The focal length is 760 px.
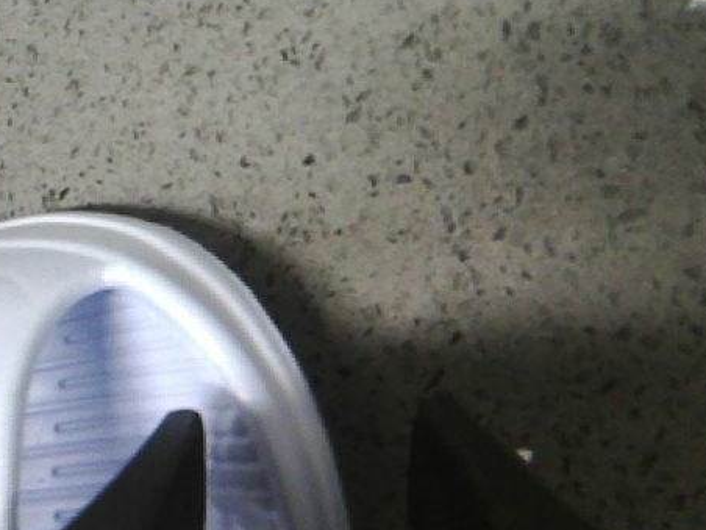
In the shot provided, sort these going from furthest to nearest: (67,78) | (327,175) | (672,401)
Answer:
(67,78), (327,175), (672,401)

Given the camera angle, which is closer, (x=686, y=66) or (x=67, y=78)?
(x=686, y=66)

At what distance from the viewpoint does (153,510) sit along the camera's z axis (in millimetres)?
83

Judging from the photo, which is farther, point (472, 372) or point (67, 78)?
point (67, 78)

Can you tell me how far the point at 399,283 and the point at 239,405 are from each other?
3.7cm

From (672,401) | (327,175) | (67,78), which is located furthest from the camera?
(67,78)

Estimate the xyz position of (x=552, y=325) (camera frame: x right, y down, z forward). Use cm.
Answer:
(3.3, 1.0, 13.1)

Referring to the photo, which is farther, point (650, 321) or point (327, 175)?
point (327, 175)

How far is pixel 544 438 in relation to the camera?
0.130m

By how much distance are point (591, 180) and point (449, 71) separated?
32mm

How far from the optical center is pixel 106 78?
166 mm

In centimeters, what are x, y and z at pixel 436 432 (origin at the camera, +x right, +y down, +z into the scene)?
(1.1, 2.2, 10.1)

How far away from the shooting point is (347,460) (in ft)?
0.463

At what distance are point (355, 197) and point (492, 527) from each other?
0.253ft

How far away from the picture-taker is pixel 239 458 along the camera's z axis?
0.125 metres

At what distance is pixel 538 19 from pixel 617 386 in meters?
0.064

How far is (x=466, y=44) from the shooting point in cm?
13.9

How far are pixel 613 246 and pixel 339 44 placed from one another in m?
0.063

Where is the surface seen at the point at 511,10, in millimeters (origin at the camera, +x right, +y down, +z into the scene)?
(28, -45, 137)

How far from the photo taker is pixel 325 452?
4.84 inches

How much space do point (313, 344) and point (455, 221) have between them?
3.5 cm

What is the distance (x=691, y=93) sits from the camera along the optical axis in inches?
4.97

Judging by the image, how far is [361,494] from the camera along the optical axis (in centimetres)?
14.0
